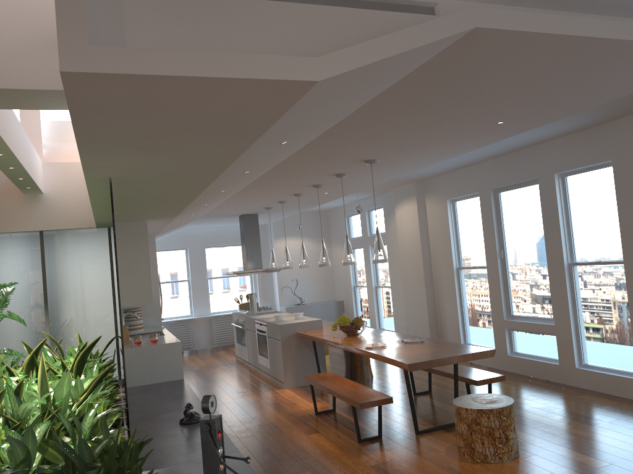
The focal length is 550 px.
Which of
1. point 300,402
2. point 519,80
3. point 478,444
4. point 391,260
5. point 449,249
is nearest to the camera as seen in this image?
point 519,80

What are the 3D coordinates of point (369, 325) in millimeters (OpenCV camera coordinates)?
(1052, 1745, 10786)

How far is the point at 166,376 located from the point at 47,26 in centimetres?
453

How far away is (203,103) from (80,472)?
1.96 metres

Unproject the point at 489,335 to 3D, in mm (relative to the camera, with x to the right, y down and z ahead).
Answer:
(2333, 1326, 7375)

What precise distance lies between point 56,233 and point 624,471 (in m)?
6.25

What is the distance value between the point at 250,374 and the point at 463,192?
161 inches

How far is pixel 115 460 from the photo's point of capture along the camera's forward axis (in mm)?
2915

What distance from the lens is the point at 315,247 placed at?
473 inches

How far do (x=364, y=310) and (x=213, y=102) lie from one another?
30.0 ft

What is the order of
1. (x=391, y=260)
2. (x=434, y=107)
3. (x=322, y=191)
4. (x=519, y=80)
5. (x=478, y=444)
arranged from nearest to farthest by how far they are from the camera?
(x=519, y=80) → (x=434, y=107) → (x=478, y=444) → (x=322, y=191) → (x=391, y=260)

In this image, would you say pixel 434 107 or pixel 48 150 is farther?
pixel 48 150

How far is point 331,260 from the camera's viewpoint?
39.8 ft

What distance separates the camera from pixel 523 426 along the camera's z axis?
482 cm

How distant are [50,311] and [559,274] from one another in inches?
234

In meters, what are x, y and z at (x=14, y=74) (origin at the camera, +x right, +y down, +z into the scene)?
(-1.48, -0.80, 2.69)

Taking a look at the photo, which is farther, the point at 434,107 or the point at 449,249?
the point at 449,249

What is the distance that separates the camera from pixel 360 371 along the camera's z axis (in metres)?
7.22

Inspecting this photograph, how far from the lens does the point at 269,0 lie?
7.12ft

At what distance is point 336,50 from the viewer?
2.22 m

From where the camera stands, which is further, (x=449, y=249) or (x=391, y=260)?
(x=391, y=260)

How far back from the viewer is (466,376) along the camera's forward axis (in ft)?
17.1

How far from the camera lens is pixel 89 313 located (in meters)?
6.75
